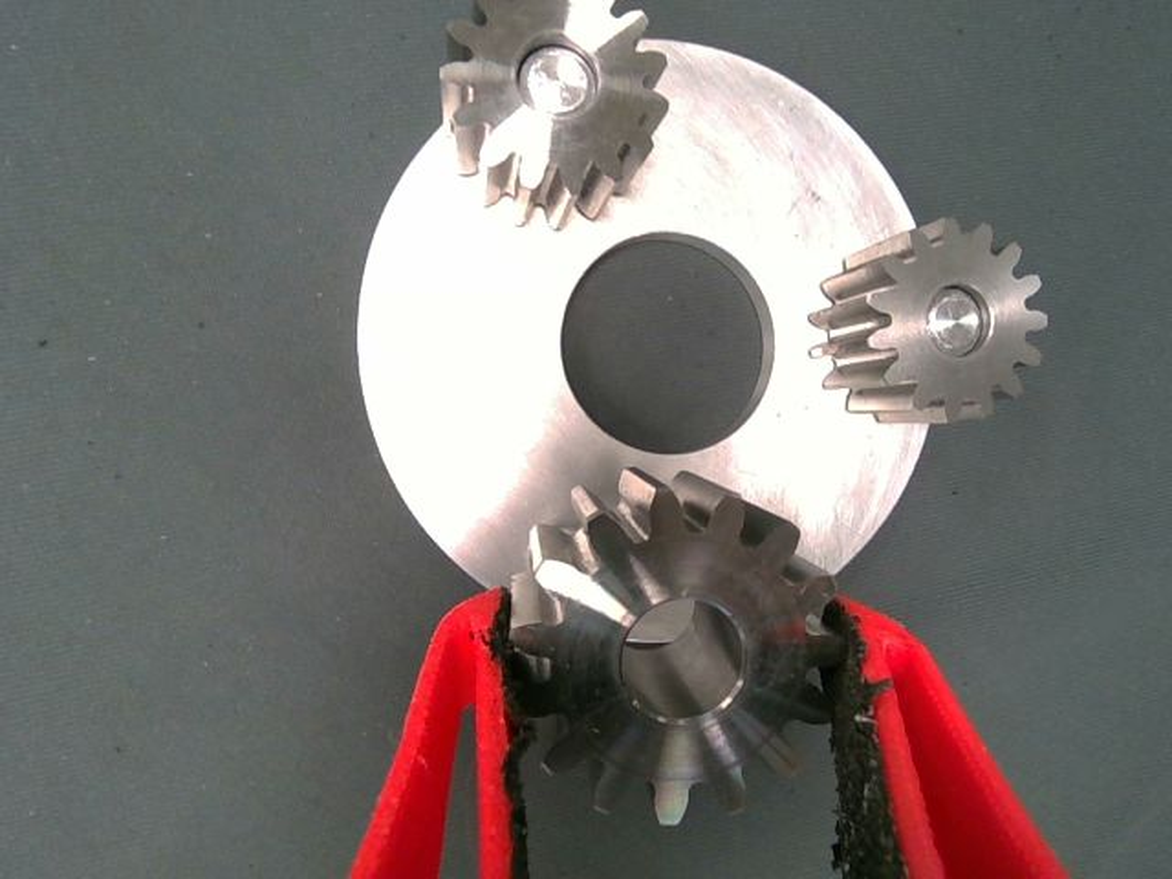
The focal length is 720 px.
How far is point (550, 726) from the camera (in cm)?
10.6
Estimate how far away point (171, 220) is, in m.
0.14
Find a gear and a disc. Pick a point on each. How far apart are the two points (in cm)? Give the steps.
Gear: at (929, 319), depth: about 13.8 cm
Disc: at (759, 178), depth: about 15.7 cm
Offset in the image plane: about 4.5 cm
Depth offset = 15.7 - 13.8 = 1.9 cm
Total distance = sqrt(offset in the image plane^2 + depth offset^2) = sqrt(4.5^2 + 1.9^2) = 4.9 cm
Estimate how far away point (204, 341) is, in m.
0.14
